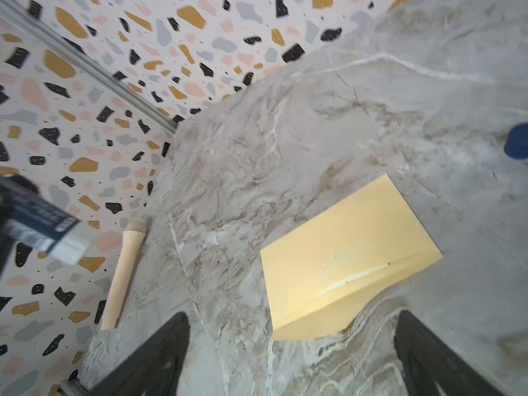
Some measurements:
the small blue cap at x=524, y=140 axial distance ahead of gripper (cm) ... 14.8
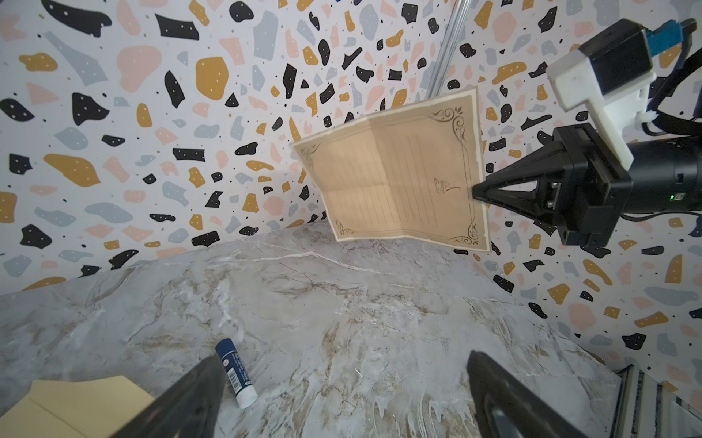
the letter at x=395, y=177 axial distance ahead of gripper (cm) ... 24.9
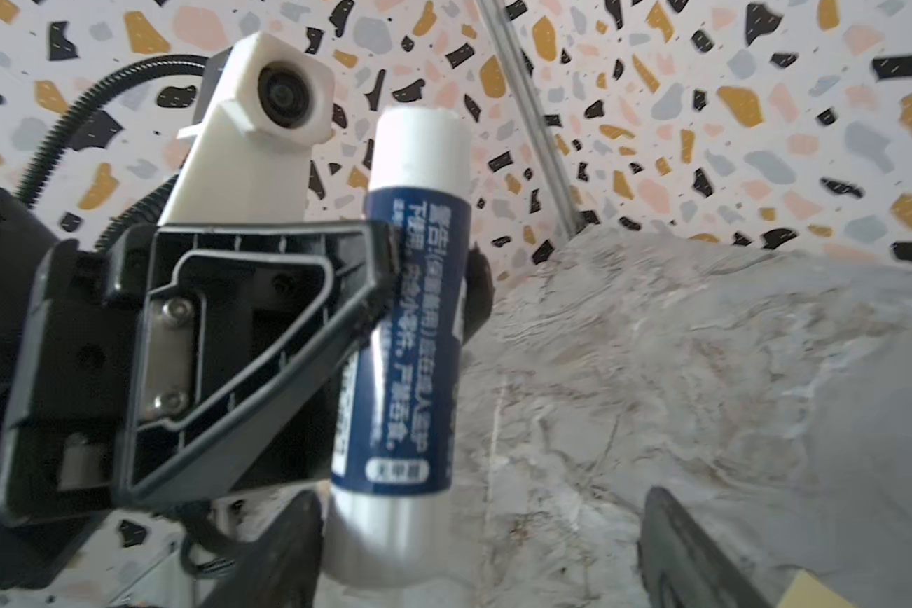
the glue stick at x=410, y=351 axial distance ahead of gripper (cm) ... 1.3
